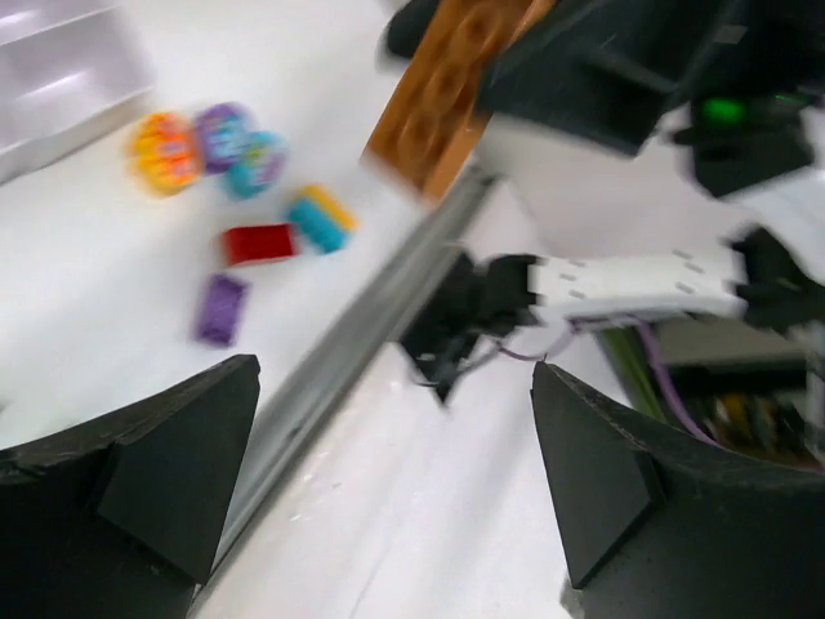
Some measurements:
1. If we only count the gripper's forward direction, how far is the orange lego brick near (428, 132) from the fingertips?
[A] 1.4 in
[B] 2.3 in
[B]
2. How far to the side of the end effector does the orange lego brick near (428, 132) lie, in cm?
Right by 1.0 cm.
